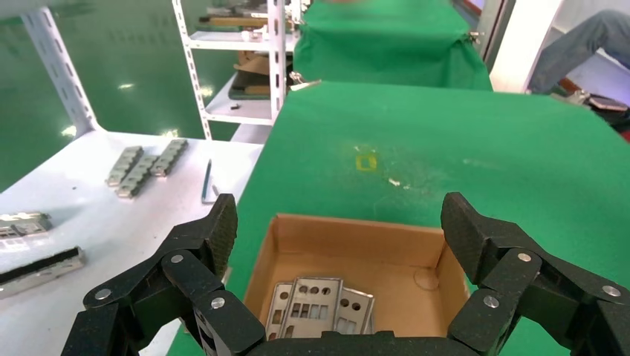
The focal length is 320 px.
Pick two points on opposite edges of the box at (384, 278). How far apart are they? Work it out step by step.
Real size ≈ 18.8 cm
Edge pixels: (255, 267), (466, 286)
Size in pixels = √((466 - 255)² + (286 - 267)²) = 212 px
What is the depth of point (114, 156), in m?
0.679
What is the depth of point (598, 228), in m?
0.408
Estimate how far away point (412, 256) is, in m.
0.336
